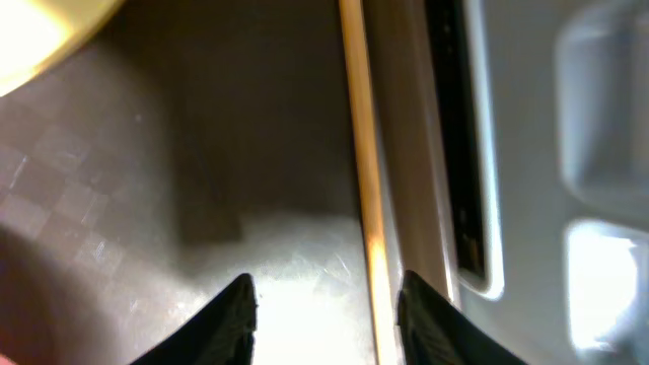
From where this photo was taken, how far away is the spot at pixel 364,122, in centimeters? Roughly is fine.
Approximately 11 cm.
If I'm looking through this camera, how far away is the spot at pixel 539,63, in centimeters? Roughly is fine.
Approximately 7 cm.
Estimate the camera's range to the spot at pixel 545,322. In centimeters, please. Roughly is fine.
Approximately 9 cm.
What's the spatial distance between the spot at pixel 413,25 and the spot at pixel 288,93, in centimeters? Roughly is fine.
Approximately 5 cm.
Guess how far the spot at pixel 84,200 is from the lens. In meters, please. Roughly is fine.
Approximately 0.11 m.
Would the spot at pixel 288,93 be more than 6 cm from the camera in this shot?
Yes.
